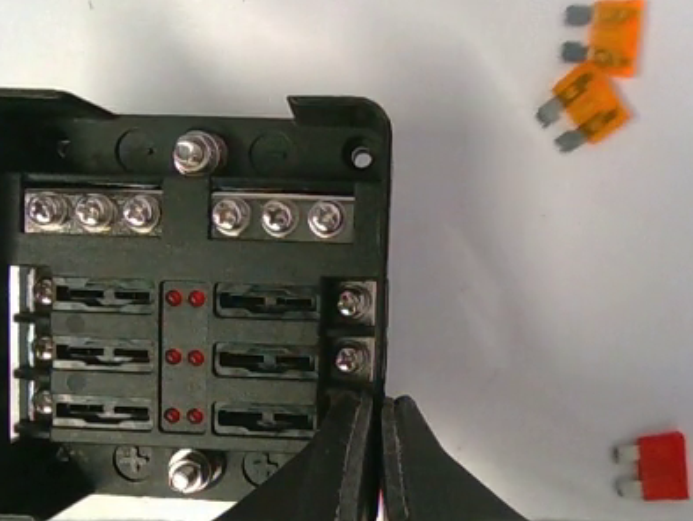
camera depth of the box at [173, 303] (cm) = 15
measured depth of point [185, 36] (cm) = 19
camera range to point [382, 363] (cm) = 15
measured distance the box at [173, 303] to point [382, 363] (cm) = 5
